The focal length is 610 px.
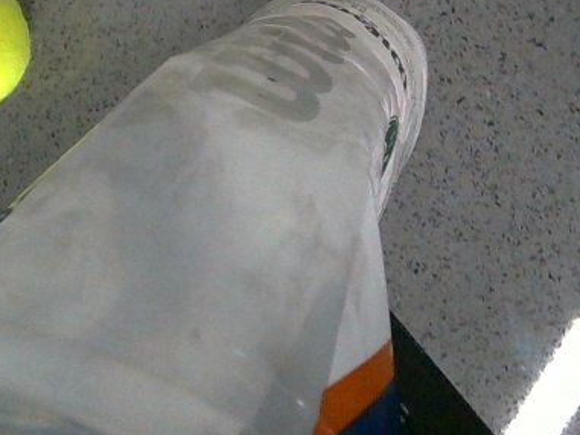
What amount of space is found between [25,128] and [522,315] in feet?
0.895

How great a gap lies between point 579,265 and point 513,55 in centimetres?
10.5

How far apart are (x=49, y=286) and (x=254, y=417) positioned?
0.087 feet

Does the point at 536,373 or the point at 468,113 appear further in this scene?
the point at 536,373

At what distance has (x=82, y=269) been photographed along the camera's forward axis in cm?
6.8

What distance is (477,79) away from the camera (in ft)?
0.885

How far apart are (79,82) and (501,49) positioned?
8.02 inches

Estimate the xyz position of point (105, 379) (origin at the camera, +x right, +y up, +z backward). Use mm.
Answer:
(-18, -16, -61)

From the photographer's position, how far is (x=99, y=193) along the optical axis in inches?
2.94

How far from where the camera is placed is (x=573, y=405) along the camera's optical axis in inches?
12.37

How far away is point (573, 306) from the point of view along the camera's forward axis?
29.7cm

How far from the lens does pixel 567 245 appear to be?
0.944 ft

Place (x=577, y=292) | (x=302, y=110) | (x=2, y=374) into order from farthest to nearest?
(x=577, y=292)
(x=302, y=110)
(x=2, y=374)

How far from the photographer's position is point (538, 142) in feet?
0.900

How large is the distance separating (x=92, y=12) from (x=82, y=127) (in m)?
0.058

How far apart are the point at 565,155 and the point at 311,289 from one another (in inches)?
9.34

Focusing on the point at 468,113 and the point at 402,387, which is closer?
the point at 402,387

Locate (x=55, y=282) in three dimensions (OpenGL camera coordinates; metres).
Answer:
(-0.026, -0.007, -0.067)

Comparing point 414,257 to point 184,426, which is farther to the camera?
point 414,257

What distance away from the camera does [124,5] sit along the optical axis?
0.938ft

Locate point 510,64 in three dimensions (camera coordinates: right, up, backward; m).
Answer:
(0.097, 0.067, -0.265)

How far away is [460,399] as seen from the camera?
0.238 ft

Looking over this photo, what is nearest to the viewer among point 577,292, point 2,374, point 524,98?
point 2,374
